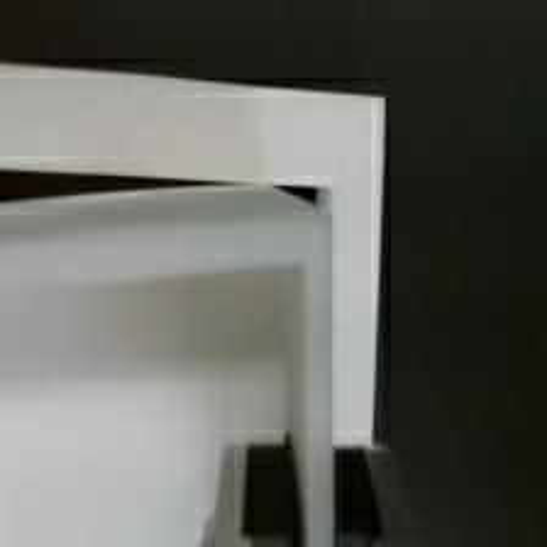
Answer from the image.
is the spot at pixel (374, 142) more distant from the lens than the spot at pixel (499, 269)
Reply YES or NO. NO
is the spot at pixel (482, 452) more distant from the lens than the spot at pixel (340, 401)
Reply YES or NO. YES
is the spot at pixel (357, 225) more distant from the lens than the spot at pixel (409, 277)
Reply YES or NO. NO
